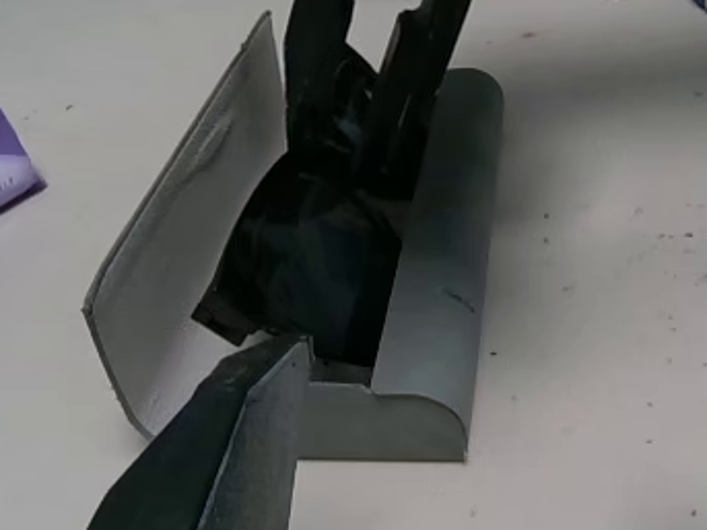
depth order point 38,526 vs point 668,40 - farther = point 668,40
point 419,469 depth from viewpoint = 194 millimetres
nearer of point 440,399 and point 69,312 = point 440,399
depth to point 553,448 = 189 millimetres
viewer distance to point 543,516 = 176 millimetres
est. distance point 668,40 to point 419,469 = 227 millimetres
